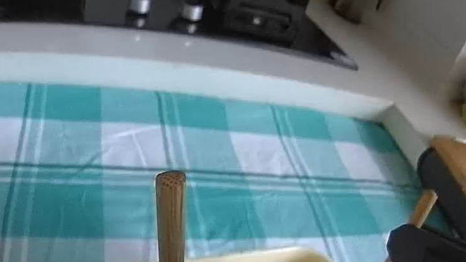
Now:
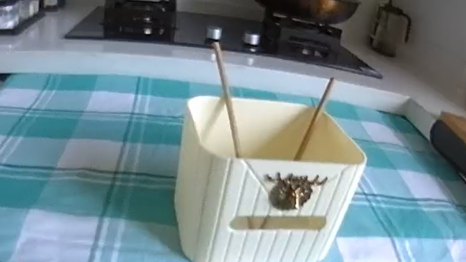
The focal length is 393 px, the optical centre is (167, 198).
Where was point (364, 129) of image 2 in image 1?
[338, 155]
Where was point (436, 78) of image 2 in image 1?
[412, 63]
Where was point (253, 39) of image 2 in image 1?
[195, 12]
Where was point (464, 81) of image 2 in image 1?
[449, 76]
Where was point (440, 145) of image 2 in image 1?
[427, 179]
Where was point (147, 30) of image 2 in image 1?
out of view
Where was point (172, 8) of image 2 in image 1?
out of view
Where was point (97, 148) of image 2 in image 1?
out of view
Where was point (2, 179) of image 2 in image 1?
out of view
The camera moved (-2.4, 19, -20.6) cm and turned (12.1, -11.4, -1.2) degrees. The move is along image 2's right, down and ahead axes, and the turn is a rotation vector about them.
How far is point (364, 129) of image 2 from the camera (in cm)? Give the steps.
Same point in image 1: (338, 155)
Lens distortion: too large to triangulate
Estimated depth ≈ 69.4 cm
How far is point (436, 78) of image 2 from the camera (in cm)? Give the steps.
Same point in image 1: (412, 63)
Lens distortion: too large to triangulate
Estimated depth ≈ 91.4 cm
